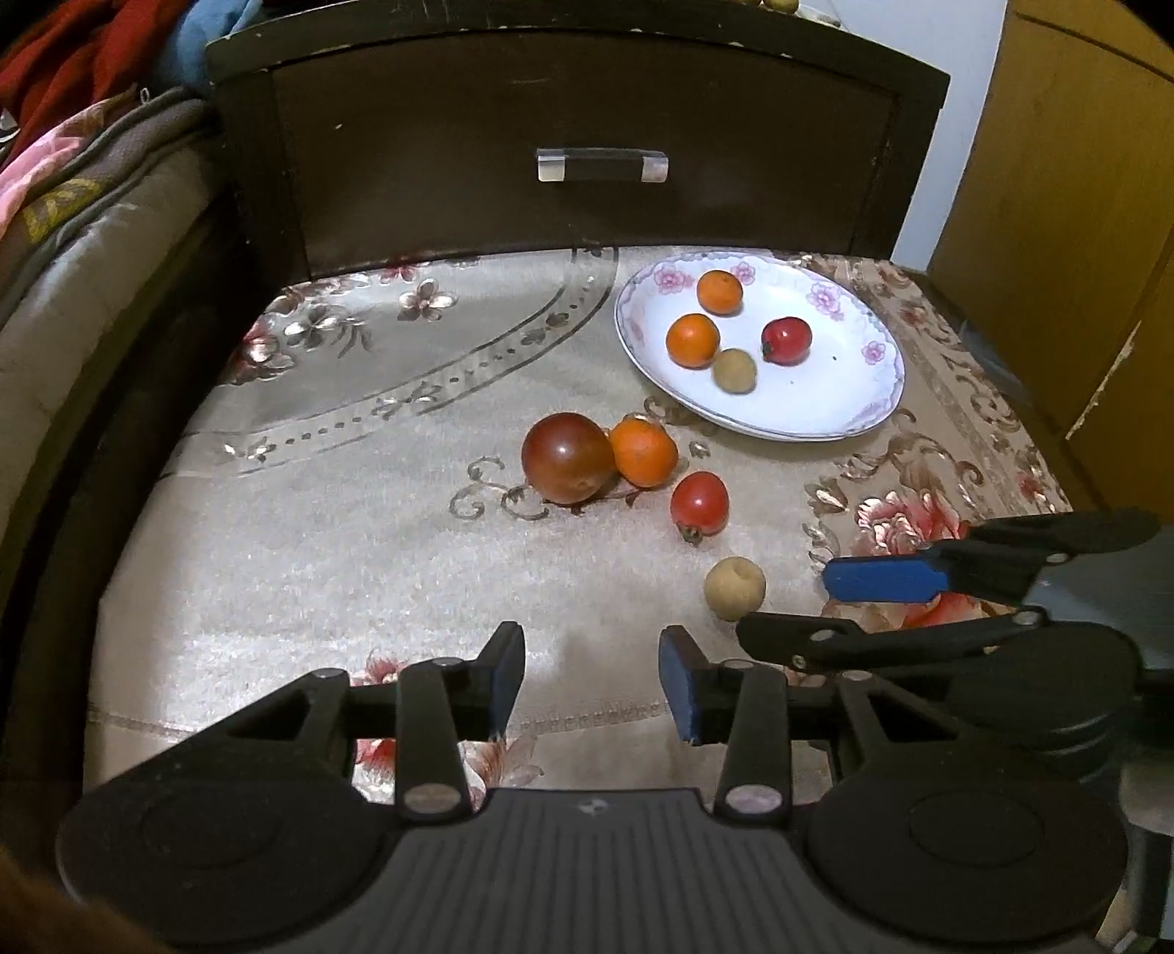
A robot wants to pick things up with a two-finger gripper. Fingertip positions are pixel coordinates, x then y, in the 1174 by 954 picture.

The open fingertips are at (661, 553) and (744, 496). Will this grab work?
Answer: Yes

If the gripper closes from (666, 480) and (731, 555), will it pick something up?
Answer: No

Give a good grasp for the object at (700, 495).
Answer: [[655, 524], [736, 514]]

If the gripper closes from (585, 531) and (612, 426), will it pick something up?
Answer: Yes

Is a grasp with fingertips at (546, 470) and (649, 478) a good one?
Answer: No

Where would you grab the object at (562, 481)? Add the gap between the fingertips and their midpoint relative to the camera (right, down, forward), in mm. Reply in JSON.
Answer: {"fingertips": [[604, 421], [627, 527]], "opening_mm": 67, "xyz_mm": [12, -19, 269]}

